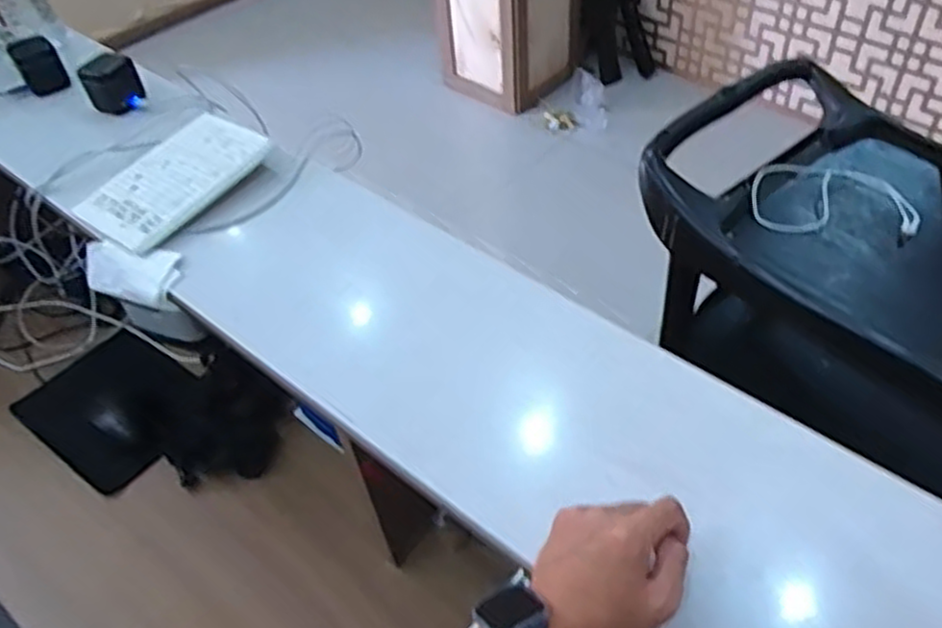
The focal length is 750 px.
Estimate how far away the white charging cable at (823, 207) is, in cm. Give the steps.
Endpoints: (749, 207), (920, 215)
Actual span: about 27.1 cm
Span in the image = sqrt((920 - 749)^2 + (215 - 207)^2) = 171 px
Depth = focal length * actual span / span in the image = 750 * 27.1 / 171 = 118.9 cm
